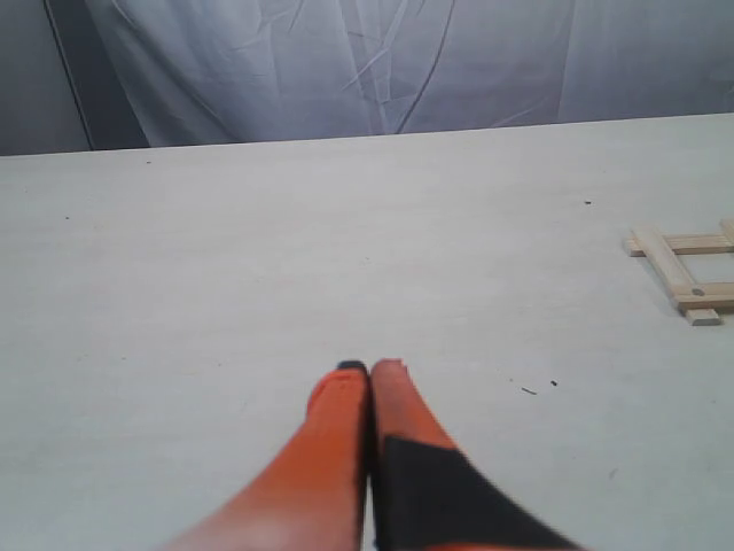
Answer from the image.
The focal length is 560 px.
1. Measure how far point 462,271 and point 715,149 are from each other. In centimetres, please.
Approximately 37.9 centimetres.
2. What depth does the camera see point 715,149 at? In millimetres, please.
628 millimetres or so.
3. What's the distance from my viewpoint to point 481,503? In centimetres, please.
I'd estimate 6.9 centimetres.
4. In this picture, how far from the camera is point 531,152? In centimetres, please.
The camera is 63.3 centimetres from point 531,152.
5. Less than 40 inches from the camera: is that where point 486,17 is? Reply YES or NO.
YES.
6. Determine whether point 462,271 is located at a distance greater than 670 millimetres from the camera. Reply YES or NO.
NO.
